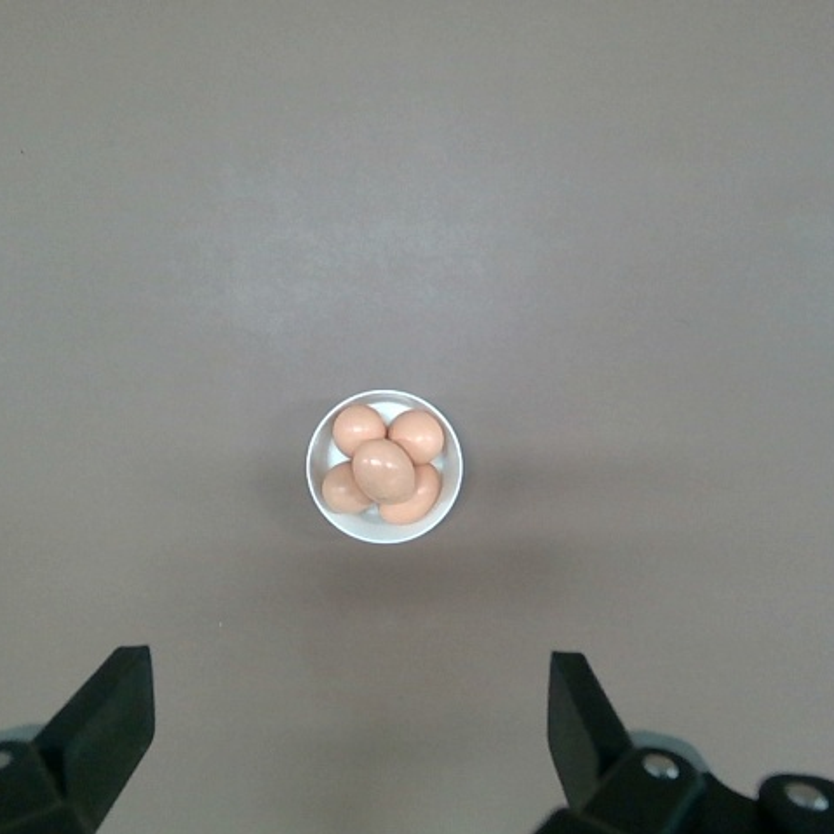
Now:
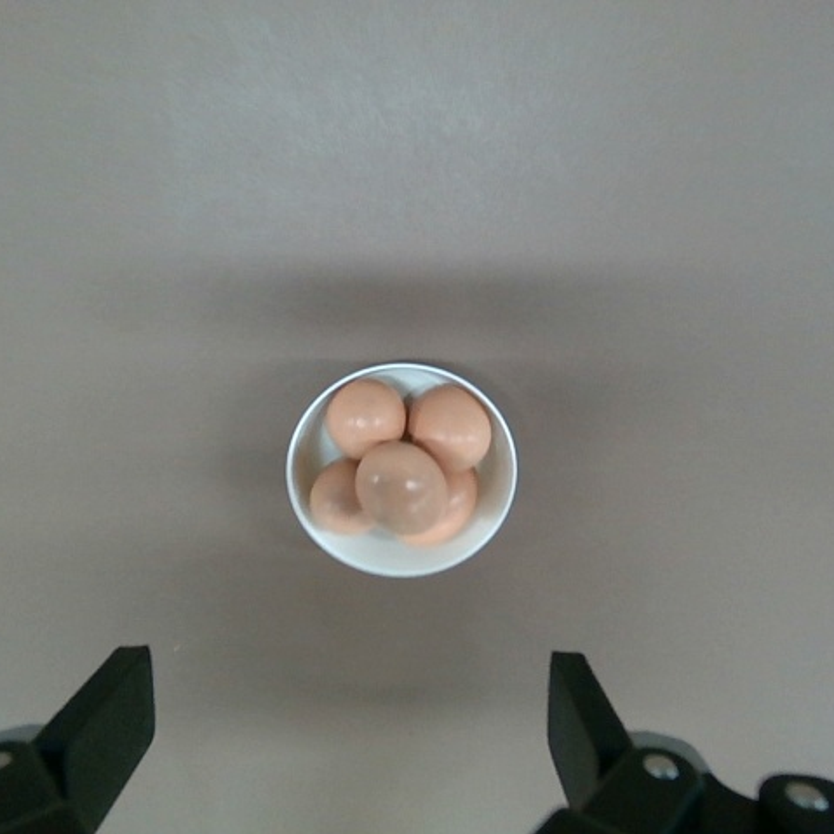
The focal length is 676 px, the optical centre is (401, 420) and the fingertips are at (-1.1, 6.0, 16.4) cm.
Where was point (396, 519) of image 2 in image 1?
[380, 491]
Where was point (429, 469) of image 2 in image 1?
[401, 457]
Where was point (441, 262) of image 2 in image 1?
[409, 330]
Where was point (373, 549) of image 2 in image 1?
[366, 525]
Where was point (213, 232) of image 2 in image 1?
[257, 316]
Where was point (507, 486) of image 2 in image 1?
[457, 475]
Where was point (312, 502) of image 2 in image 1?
[323, 492]
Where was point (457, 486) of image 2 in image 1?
[422, 477]
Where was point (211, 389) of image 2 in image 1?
[253, 418]
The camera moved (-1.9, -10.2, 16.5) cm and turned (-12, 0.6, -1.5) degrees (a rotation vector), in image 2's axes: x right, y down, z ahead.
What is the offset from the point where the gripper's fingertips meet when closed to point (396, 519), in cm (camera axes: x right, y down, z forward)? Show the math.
Match in image 1: (380, 491)
Lens distortion: small
Without the rotation = (380, 491) rotated by (12, -0.6, 1.5) degrees = (373, 348)
Parallax in y = 348 − 519 = -171 px
Pixels from centre = 348 − 420 = -72 px
Depth = (focal length × move down − pixels from centre × move ahead) ÷ parallax = (676 × (-10.2) − (-72) × 16.5) ÷ (-171) = (-6895.2 − (-1188)) ÷ (-171) = -5707.2 ÷ (-171) = 33.4 cm
Right of the camera = (x − centre x) × depth ÷ focal length = (396 − 401) × 33.4 ÷ 676 = -0.2 cm
Down from the camera = (y − centre y) × depth ÷ focal length = (519 − 420) × 33.4 ÷ 676 = 4.9 cm
Offset = (right, down, depth) − fingertips = (-0.2, 4.9, 33.4) − (-1.1, 6.0, 16.4) = (0.9, -1.1, 17.0) cm
Between the fingers? no
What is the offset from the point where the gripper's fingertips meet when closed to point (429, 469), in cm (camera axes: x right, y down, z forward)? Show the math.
Match in image 1: (401, 457)
Lens distortion: small
Without the rotation = (401, 457) rotated by (12, -0.6, 1.5) degrees = (395, 314)
Parallax in y = 314 − 469 = -155 px
Pixels from centre = 314 − 420 = -106 px
Depth = (focal length × move down − pixels from centre × move ahead) ÷ parallax = (676 × (-10.2) − (-106) × 16.5) ÷ (-155) = (-6895.2 − (-1749)) ÷ (-155) = -5146.2 ÷ (-155) = 33.2 cm
Right of the camera = (x − centre x) × depth ÷ focal length = (429 − 401) × 33.2 ÷ 676 = 1.4 cm
Down from the camera = (y − centre y) × depth ÷ focal length = (469 − 420) × 33.2 ÷ 676 = 2.4 cm
Offset = (right, down, depth) − fingertips = (1.4, 2.4, 33.2) − (-1.1, 6.0, 16.4) = (2.5, -3.6, 16.8) cm
Between the fingers? no
